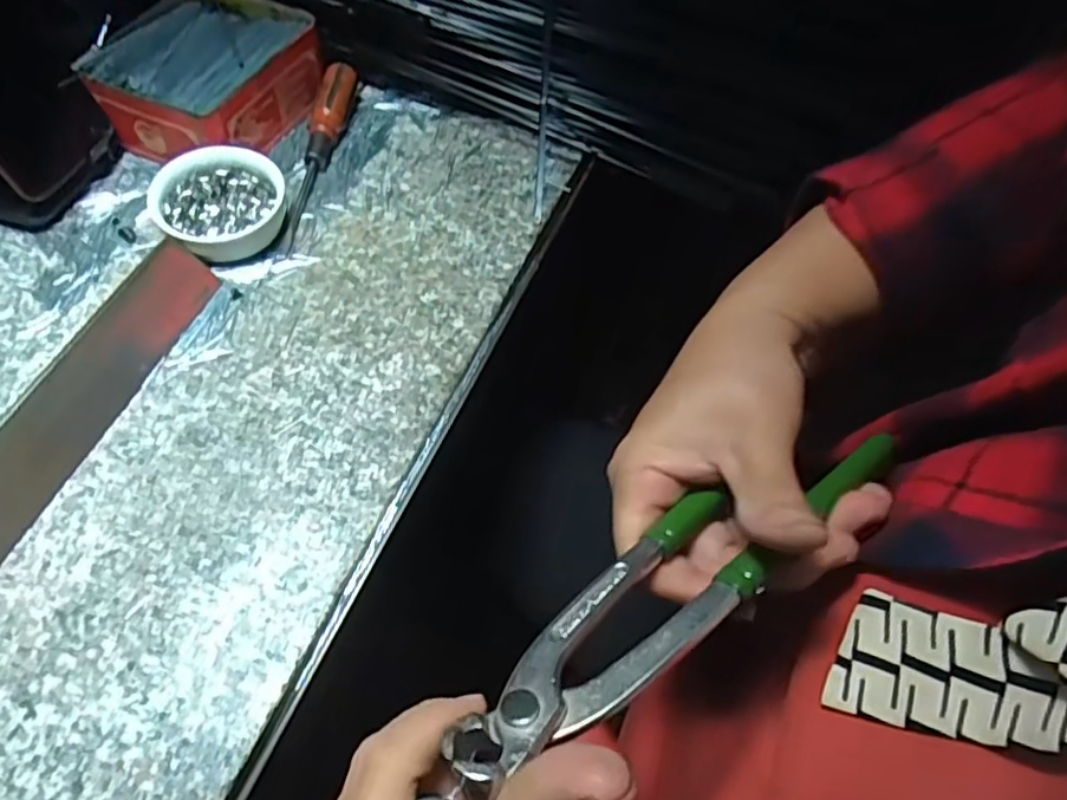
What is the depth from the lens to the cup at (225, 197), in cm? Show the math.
Opposite edges: (146, 204), (286, 204)
Physical size parallel to the image plane ≈ 7.9 cm
Size in the image = 286 - 146 = 140 px
Focal length ≈ 710 px
Depth = focal length × physical size / size in the image = 710 × 7.9 / 140 = 40.1 cm
